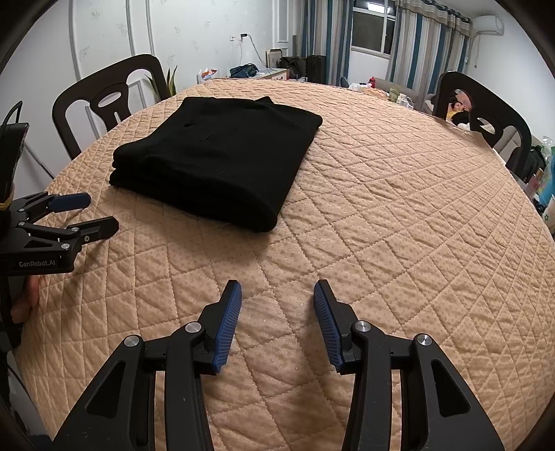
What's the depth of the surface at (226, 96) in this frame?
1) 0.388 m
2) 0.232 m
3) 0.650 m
1
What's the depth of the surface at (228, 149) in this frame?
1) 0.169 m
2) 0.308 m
1
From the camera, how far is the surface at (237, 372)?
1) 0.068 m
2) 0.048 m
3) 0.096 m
3
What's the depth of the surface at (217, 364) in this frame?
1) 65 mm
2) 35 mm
1
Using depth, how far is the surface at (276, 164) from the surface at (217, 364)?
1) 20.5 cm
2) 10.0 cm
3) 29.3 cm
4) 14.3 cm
4
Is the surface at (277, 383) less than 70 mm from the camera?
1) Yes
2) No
2
